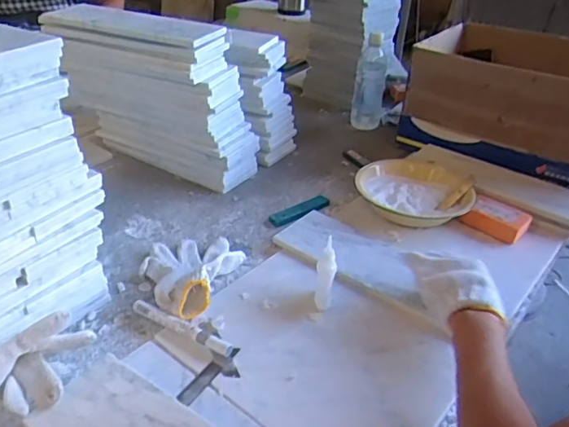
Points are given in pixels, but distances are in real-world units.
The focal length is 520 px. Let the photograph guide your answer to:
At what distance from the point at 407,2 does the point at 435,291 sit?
3.246ft

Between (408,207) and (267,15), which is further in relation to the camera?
(267,15)

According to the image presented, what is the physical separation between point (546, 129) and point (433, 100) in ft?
0.64

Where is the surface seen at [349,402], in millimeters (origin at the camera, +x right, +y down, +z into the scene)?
(69, 199, 550)

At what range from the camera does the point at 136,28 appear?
81.9cm

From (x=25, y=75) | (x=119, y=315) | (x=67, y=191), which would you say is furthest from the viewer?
(x=119, y=315)

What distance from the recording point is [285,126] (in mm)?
1008

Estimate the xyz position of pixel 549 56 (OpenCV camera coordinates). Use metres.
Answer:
(0.552, -0.326, 1.096)

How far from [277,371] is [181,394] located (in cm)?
10.7

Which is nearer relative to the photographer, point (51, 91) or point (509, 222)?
point (51, 91)

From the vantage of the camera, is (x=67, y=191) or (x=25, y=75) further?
(x=67, y=191)

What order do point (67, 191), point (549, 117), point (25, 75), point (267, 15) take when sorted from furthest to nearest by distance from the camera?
point (267, 15), point (549, 117), point (67, 191), point (25, 75)

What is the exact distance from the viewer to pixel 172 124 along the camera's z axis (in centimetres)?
88.7

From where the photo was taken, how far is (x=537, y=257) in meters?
0.77

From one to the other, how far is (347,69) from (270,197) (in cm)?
43.4

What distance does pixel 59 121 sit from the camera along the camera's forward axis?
557 millimetres

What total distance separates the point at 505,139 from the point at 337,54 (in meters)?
0.42

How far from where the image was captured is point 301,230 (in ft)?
2.56

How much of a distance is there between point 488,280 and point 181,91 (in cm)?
53.5

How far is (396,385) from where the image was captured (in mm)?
568

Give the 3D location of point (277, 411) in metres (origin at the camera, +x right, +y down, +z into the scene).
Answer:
(-0.008, 0.202, 0.530)

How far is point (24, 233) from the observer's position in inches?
21.86

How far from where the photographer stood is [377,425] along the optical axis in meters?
0.53
